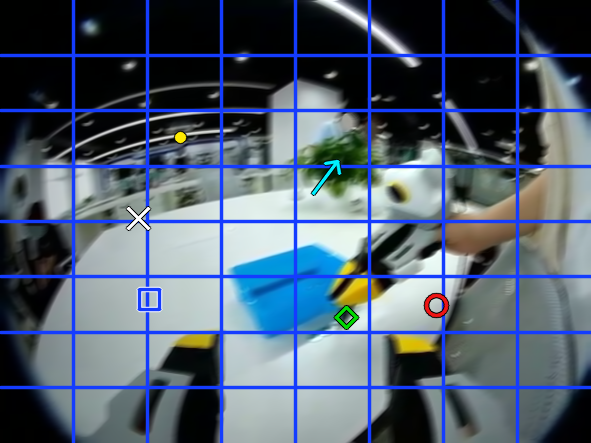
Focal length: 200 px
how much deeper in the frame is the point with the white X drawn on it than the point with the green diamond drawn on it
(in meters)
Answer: Roughly 1.517 m
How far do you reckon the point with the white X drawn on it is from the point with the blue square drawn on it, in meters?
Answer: Roughly 2.334 m
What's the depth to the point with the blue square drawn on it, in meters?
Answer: Roughly 0.266 m
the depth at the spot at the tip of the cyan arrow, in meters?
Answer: Roughly 0.675 m
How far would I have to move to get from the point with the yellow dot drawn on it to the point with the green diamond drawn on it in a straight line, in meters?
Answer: Roughly 5.370 m
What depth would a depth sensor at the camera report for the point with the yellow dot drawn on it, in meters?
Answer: Roughly 3.618 m
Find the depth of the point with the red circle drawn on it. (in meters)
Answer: Roughly 0.272 m
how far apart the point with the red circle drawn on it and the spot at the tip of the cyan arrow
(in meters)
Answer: Roughly 0.579 m
